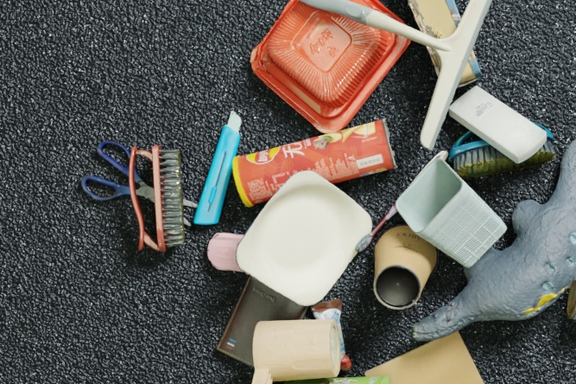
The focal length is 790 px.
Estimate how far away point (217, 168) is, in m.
1.101
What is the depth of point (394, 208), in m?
1.090
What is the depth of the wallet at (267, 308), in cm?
113.5
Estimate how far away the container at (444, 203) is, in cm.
104.7
